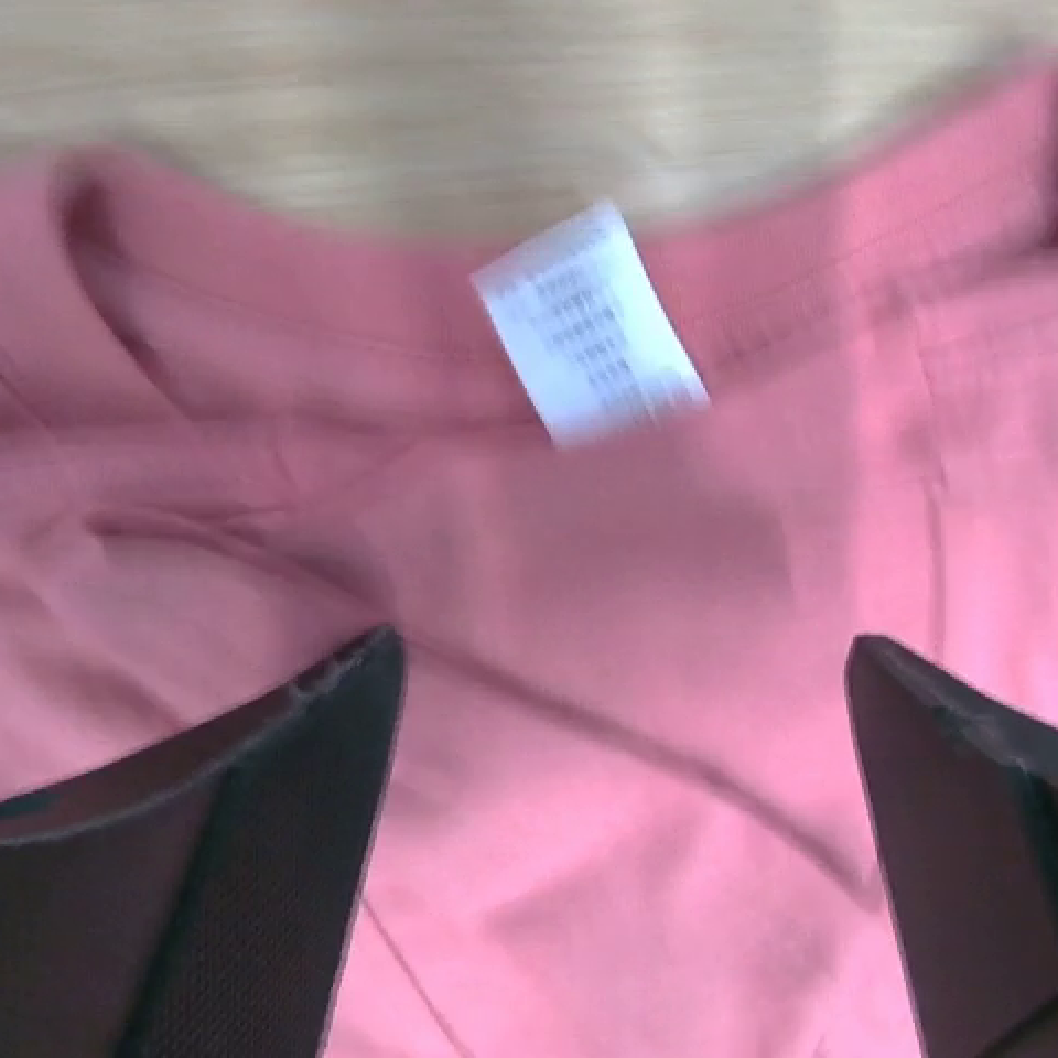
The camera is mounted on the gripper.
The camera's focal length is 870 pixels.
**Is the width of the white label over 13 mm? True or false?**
true

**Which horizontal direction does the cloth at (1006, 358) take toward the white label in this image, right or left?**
left

